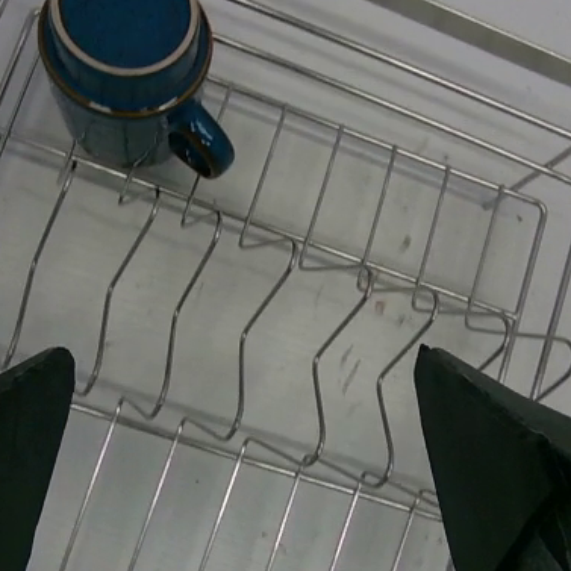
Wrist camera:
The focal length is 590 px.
How far to go forward till I'm level with the dish rack at (243, 502) (centimetres)? 4.0
How far is it from the fingertips to the dark blue mug at (121, 28) (centimetres)? 13.5
